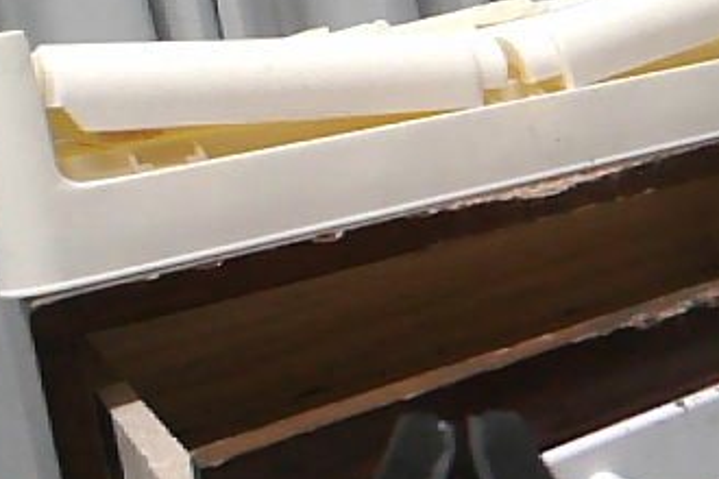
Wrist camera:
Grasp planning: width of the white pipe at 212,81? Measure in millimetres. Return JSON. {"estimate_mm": 25}
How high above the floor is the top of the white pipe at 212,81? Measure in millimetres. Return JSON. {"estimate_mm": 281}
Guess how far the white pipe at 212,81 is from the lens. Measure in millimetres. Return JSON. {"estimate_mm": 310}
